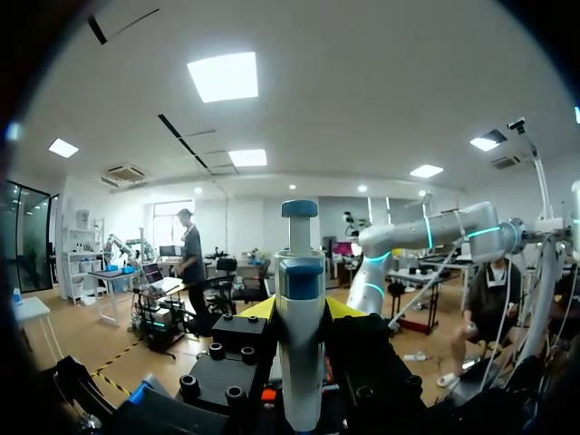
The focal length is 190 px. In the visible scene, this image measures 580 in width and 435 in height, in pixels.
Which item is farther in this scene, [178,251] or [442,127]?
[178,251]

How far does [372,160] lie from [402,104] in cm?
173.1

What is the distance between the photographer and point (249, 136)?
2.363m

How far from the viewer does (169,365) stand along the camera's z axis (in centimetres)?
119.2

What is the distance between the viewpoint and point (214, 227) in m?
5.000

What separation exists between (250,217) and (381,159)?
11.772 ft

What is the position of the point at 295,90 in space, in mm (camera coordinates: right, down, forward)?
(-34, -1335, 1533)

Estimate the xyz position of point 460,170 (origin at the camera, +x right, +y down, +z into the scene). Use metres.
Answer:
(3.785, -1.318, 3.184)

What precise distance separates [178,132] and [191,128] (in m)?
0.214

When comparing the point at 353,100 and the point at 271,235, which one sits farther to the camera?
the point at 271,235

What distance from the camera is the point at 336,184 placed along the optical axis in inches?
176.19

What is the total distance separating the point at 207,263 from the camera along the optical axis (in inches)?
156.03

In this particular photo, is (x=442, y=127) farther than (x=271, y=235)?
No

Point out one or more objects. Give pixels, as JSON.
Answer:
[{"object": "pipette", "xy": [299, 381]}]

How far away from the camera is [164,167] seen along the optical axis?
282.5 centimetres

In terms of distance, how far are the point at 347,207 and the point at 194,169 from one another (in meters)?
4.341

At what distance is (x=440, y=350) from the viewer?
4.248 feet

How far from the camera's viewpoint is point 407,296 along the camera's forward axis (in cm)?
337.4
